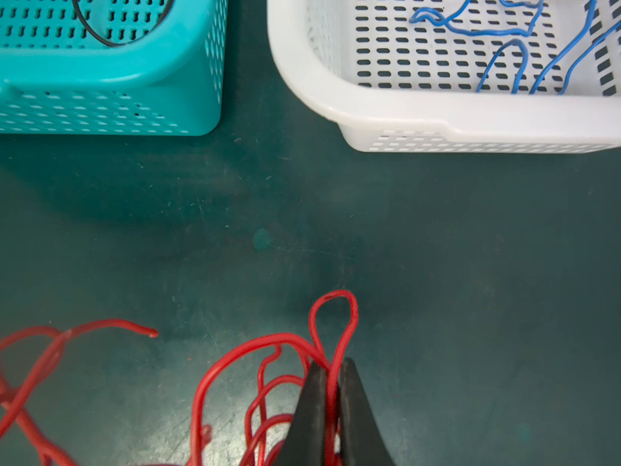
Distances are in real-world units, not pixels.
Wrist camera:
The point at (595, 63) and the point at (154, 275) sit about 35.5cm from each other.
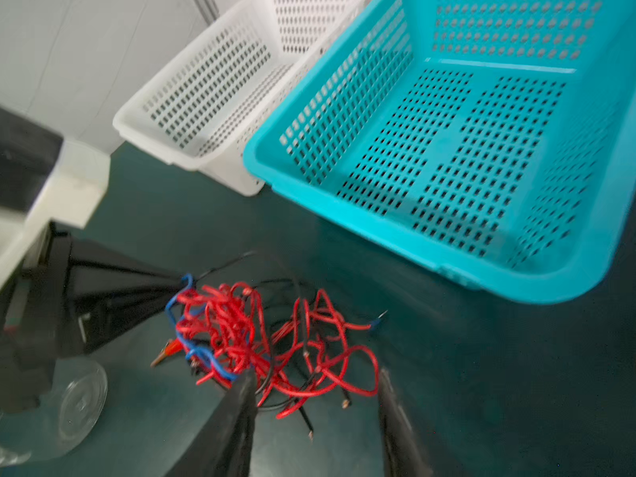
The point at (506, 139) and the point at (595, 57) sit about 12.0cm from each other.
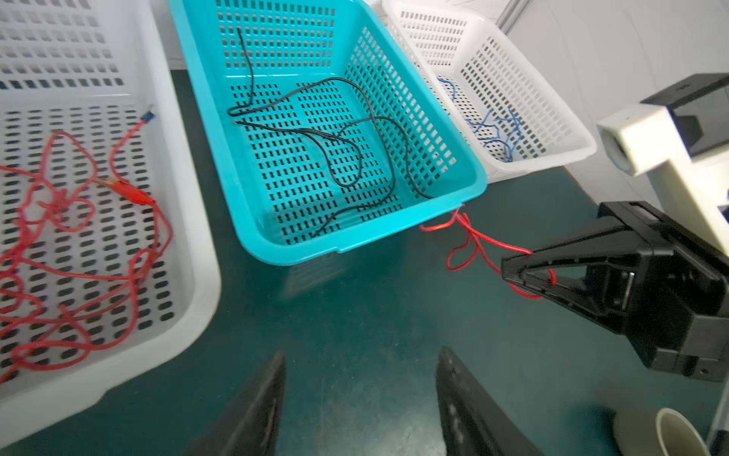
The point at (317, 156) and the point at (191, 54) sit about 16.8cm from each other.
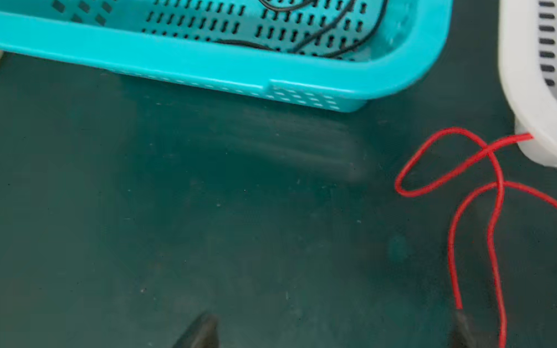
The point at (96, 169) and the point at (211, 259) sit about 10.2cm from each other.
